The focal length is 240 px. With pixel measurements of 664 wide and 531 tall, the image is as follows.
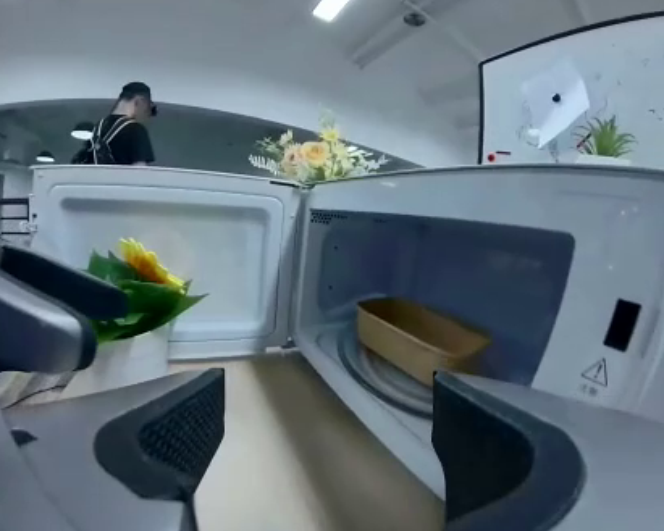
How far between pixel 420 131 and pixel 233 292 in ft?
14.881

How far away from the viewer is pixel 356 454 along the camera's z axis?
0.204 meters

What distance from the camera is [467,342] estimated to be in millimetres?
284

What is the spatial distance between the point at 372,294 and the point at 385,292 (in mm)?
33

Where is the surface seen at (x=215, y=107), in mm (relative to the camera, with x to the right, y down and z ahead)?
(-1337, -1837, 2335)

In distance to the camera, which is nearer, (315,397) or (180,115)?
(315,397)

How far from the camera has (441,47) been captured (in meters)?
2.372

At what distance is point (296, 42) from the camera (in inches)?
95.37

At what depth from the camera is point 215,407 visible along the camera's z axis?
3.06 inches

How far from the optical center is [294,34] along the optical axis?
2.363 metres

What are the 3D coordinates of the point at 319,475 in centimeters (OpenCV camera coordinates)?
(-0.9, 18.5, 17.8)

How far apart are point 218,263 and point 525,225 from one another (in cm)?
31.2

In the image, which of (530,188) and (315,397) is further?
(315,397)

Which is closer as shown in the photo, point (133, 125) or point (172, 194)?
point (172, 194)

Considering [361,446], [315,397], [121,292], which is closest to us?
[121,292]

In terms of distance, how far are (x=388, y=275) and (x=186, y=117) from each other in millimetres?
3338

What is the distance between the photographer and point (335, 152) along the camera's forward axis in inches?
13.02

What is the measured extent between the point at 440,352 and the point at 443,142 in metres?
4.776

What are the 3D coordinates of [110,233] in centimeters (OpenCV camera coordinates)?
(-26.1, -3.6, 22.5)

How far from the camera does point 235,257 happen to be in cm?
30.5

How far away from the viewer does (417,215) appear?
17.1 centimetres

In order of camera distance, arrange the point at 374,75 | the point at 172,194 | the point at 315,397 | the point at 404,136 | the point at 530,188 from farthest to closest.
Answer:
the point at 404,136 → the point at 374,75 → the point at 315,397 → the point at 172,194 → the point at 530,188

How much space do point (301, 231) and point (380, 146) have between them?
3.837 meters
